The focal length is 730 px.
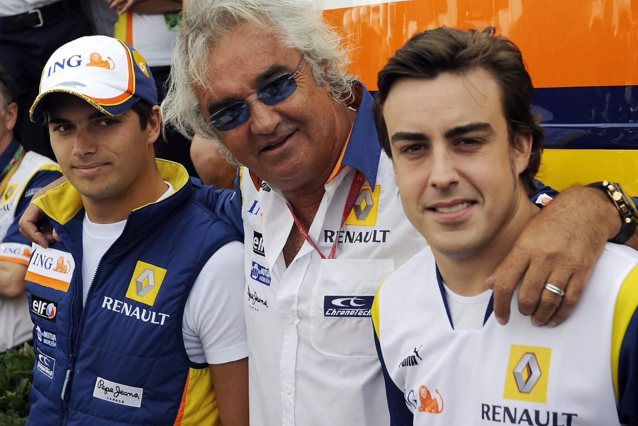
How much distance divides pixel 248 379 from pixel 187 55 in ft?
3.26

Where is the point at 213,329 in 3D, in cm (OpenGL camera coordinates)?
(-32, -35, -220)

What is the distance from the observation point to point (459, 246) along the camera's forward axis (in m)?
1.46

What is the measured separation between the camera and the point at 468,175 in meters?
1.46

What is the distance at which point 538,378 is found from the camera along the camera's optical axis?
1401 mm

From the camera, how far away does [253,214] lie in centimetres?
226

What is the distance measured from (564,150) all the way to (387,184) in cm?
51

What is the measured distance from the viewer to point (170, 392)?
86.3 inches

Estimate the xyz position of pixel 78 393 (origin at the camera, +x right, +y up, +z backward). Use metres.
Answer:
(-0.73, -0.54, -2.21)

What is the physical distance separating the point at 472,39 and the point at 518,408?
0.75 metres

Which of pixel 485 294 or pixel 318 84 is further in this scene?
pixel 318 84

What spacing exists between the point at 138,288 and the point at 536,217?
124 centimetres

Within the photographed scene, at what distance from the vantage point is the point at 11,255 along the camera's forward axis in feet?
11.4

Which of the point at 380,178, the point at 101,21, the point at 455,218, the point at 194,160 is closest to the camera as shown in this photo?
the point at 455,218

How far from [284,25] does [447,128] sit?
79 cm

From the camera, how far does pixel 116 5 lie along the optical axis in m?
4.11

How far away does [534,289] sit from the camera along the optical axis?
137 cm

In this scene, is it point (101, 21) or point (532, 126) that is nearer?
point (532, 126)

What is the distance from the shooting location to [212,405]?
229 cm

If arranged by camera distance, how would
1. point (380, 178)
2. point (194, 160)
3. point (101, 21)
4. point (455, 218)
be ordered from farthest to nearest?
point (101, 21)
point (194, 160)
point (380, 178)
point (455, 218)

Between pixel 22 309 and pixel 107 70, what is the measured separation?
5.97 ft

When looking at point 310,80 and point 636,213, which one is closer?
point 636,213

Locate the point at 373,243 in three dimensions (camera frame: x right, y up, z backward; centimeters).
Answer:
(14, -8, -194)
